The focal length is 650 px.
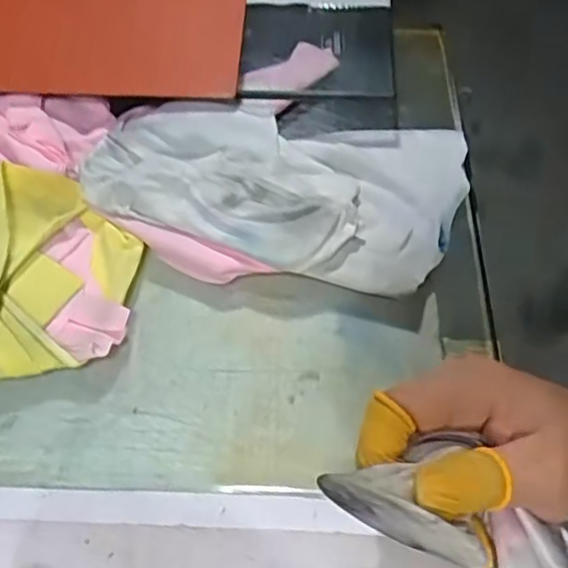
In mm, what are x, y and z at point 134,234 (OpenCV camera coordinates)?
(-81, -27, 353)

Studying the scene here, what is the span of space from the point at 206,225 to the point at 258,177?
43 mm

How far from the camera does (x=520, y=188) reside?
62.60 inches

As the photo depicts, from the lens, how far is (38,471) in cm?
29.6

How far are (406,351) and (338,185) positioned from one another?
0.10 metres

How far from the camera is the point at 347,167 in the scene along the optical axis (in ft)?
1.25

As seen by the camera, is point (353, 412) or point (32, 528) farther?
point (353, 412)

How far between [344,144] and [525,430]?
211mm

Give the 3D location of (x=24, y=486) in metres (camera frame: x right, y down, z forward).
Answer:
(-0.115, 0.090, 0.292)

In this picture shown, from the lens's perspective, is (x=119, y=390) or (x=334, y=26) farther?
(x=334, y=26)

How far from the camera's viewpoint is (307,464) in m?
0.30

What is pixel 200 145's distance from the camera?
0.37m

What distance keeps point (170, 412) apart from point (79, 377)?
0.169 feet

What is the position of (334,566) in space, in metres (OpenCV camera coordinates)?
(0.021, 0.115, 0.267)

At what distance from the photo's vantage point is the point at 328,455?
0.30m

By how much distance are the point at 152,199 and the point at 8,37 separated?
0.767 ft

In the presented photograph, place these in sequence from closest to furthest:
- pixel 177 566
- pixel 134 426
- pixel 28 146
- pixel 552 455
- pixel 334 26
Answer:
pixel 552 455
pixel 177 566
pixel 134 426
pixel 28 146
pixel 334 26

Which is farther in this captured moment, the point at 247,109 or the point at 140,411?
the point at 247,109

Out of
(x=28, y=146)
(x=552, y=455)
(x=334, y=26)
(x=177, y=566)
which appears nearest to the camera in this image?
(x=552, y=455)

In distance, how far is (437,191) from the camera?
376 millimetres

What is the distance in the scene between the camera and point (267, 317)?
0.34 m

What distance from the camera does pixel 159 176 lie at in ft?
1.15

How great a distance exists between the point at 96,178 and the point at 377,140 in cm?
16.7
